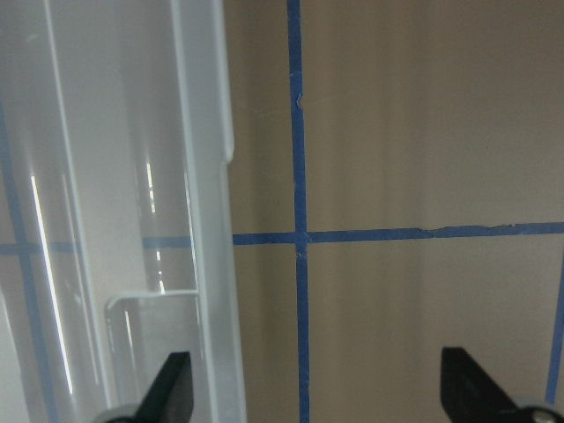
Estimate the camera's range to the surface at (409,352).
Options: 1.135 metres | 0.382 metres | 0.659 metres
0.382 metres
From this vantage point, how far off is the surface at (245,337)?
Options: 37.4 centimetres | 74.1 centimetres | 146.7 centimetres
37.4 centimetres
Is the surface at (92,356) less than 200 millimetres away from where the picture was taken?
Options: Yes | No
No
